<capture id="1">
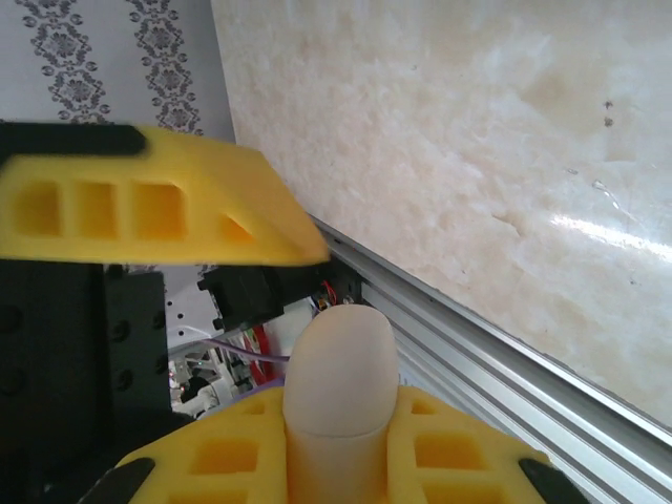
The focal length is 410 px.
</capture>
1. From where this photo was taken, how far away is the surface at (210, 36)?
Looks like 66.9 centimeters.
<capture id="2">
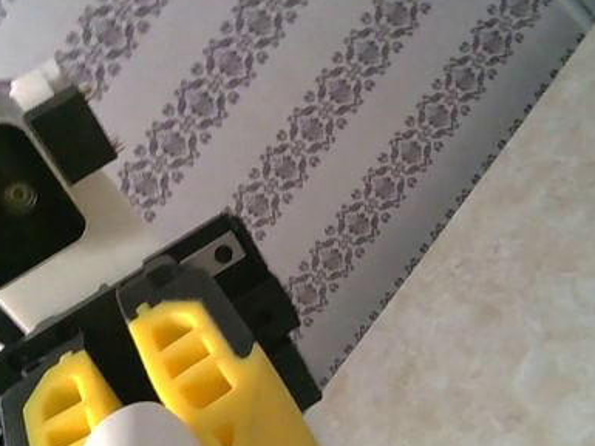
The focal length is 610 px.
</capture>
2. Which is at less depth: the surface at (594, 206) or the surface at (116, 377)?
The surface at (116, 377) is closest.
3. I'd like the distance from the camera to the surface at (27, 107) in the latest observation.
It's about 16.4 centimeters away.
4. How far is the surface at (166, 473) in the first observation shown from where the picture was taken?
Roughly 6.2 centimeters from the viewpoint.
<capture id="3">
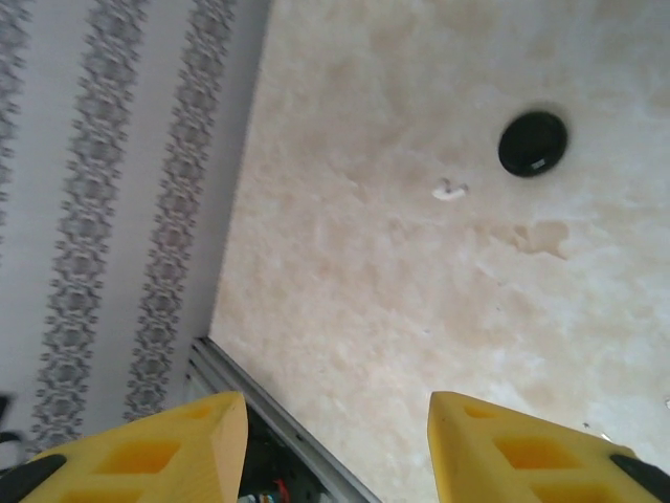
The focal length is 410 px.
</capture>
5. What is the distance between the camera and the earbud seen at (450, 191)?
I'd estimate 37.0 centimeters.
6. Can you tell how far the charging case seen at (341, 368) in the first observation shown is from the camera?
It's roughly 7.8 centimeters from the lens.
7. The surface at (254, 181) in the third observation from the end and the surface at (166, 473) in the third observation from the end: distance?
approx 5.6 centimeters
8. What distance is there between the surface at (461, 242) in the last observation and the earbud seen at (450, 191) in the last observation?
About 4.9 centimeters.
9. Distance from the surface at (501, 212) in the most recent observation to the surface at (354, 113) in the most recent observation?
About 22.9 centimeters, straight-line.
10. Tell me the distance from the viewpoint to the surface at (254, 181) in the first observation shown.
Somewhere near 8.8 centimeters.
